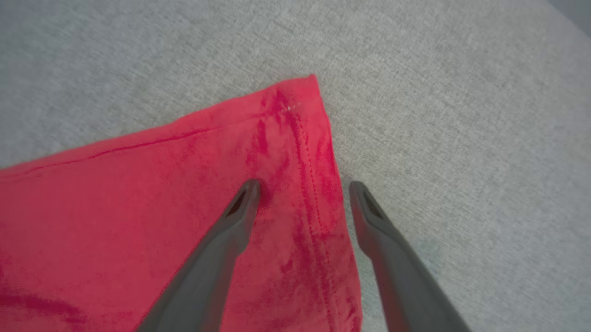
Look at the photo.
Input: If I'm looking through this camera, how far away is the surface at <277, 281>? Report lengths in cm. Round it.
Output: ~11 cm.
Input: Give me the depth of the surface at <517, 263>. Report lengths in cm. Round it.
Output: ~13 cm.
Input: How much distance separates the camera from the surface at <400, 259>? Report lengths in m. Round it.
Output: ~0.07 m.
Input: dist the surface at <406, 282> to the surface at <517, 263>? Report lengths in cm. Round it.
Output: ~12 cm.
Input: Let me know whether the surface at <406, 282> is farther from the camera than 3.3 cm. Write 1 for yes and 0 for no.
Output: 1
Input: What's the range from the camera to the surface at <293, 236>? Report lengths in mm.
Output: ~110 mm.
